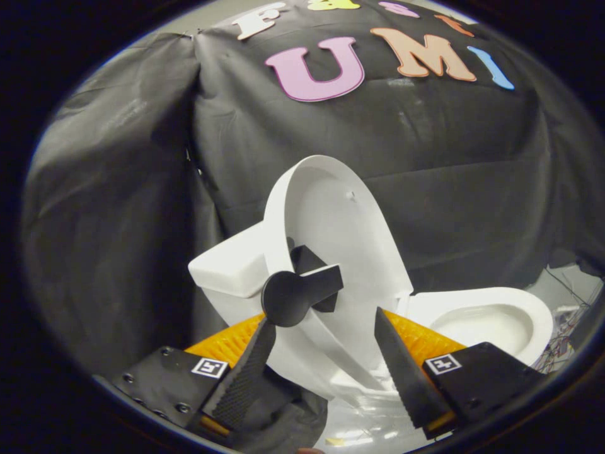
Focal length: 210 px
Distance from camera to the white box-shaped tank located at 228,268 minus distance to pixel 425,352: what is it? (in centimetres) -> 12.0 cm
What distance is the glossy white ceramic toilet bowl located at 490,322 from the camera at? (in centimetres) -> 28.7 cm
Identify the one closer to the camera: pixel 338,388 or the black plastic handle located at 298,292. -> the black plastic handle located at 298,292
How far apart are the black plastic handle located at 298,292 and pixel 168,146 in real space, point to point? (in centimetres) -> 57.2 cm
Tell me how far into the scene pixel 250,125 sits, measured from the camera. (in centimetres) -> 56.4 cm
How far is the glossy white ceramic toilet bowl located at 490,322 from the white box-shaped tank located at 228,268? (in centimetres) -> 57.6 cm
